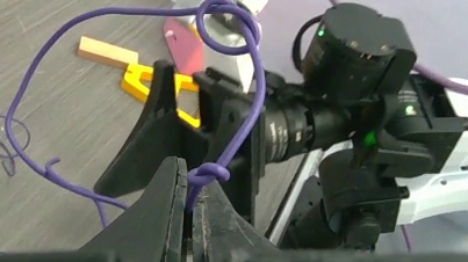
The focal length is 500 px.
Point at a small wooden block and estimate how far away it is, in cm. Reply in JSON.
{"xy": [95, 49], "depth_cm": 62.9}
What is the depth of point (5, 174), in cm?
48.4
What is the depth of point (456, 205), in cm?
48.1
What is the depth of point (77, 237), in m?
0.474
